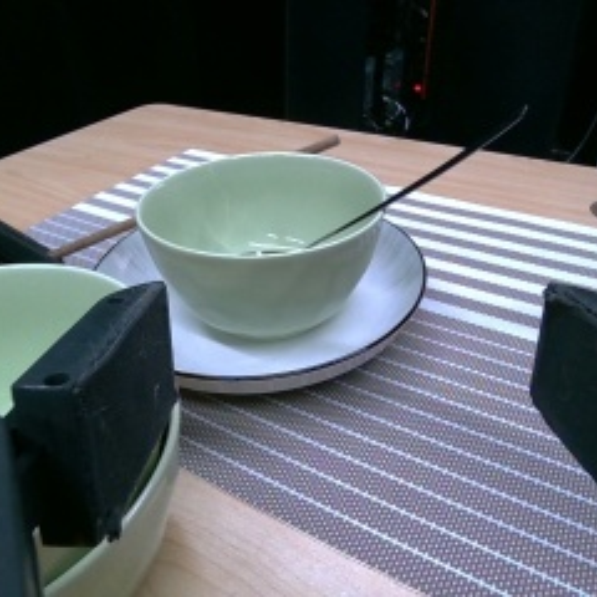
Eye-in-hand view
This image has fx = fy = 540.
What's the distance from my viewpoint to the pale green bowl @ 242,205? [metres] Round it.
0.32 m
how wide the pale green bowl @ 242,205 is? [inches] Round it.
4 in
